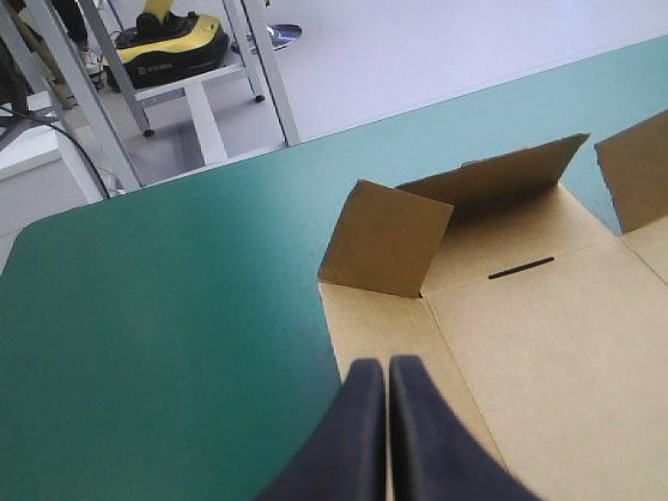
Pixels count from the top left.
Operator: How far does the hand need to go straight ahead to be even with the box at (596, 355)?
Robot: 266 mm.
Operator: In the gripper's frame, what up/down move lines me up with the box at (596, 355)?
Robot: Down 152 mm.
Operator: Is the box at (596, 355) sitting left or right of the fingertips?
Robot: Right.
